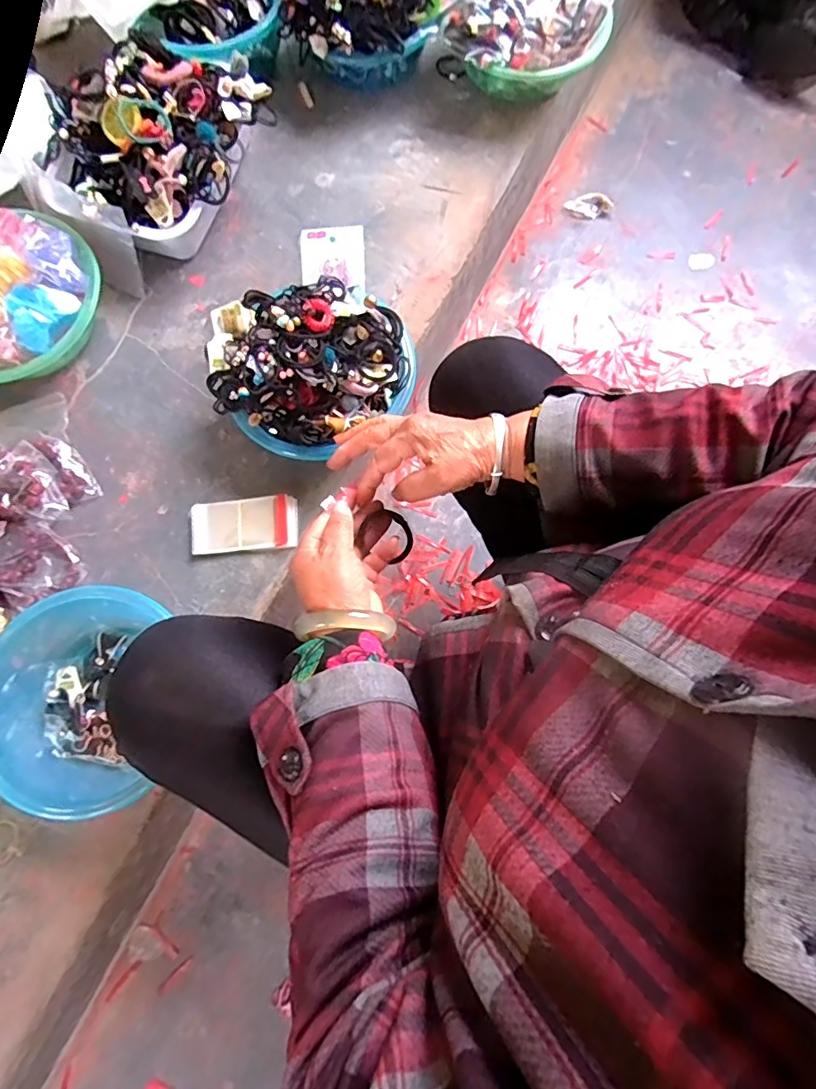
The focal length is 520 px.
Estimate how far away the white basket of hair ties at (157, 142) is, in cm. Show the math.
Opposite edges: (50, 121), (273, 121)
Actual size ≈ 29.8 cm
Size in pixels = 273 - 50 = 223 px
Distance from the camera = focal length * actual size / size in pixels = 520 * 29.8 / 223 = 69.5 cm
